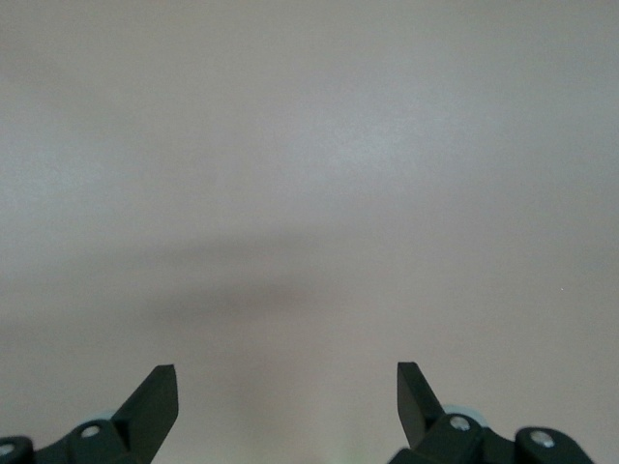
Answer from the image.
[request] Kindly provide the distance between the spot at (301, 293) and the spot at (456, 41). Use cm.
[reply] 46 centimetres
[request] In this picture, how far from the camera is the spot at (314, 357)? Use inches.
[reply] 25 inches
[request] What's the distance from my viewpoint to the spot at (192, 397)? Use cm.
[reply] 65 centimetres
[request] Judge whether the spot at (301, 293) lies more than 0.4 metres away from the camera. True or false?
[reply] true
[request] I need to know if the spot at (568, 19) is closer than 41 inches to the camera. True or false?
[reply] true
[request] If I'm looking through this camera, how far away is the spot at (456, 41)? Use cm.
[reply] 57 centimetres
